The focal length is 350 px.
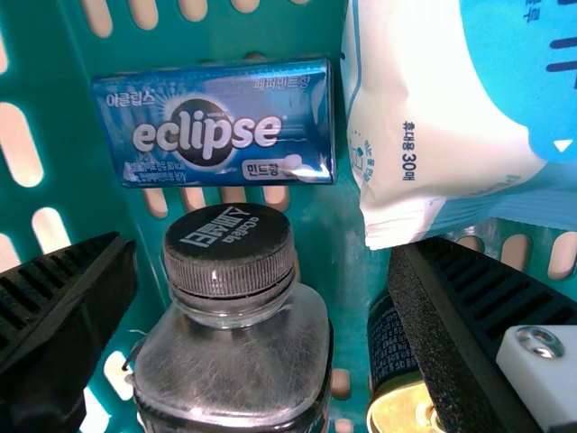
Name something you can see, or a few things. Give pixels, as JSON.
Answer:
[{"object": "black-capped clear plastic coffee bottle", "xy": [233, 361]}]

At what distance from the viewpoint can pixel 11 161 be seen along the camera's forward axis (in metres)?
0.11

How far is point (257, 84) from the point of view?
0.336 feet

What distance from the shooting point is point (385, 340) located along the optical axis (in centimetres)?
12.7

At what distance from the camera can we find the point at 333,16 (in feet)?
0.36

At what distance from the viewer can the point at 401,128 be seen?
7.9cm

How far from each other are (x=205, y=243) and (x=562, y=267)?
5.38 inches

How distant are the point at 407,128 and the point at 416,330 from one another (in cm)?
5.4

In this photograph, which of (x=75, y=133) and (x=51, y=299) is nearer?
(x=51, y=299)

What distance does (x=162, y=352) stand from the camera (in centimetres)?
10.9

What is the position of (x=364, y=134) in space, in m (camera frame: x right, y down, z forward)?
(0.019, -0.019, 0.087)

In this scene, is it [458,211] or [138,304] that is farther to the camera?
[138,304]

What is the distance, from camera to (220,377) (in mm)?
101

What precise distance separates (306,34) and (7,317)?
0.364ft

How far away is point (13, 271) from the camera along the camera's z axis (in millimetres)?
88

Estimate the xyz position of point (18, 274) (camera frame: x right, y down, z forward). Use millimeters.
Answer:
(-68, 16, 88)

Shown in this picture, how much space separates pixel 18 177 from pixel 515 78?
0.444 feet
